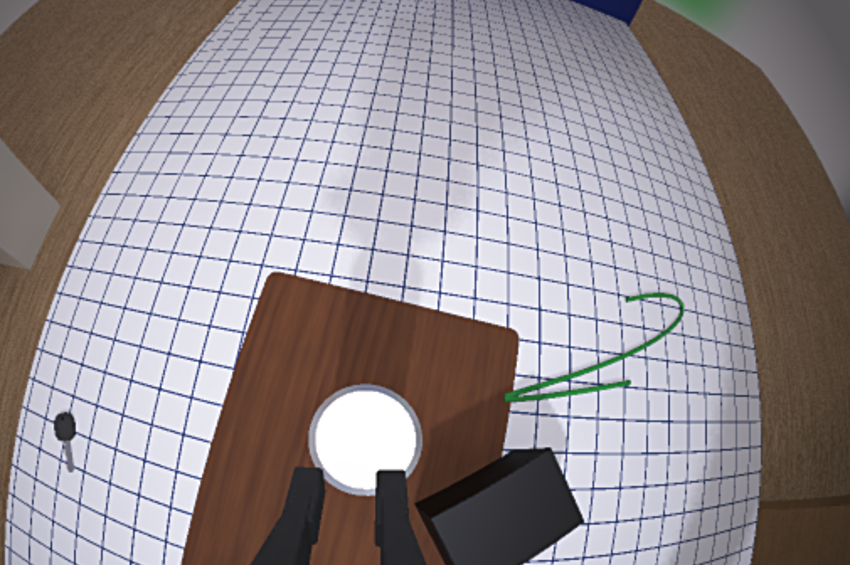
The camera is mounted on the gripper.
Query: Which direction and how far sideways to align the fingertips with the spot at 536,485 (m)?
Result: 0.115 meters to the right
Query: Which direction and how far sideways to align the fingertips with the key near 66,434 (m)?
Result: 0.283 meters to the left
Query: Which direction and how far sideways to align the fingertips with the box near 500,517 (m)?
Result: 0.089 meters to the right
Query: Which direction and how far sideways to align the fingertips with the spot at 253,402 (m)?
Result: 0.092 meters to the left
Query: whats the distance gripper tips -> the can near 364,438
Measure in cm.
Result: ~4.0 centimeters
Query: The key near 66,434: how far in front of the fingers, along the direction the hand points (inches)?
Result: ~4.4 inches
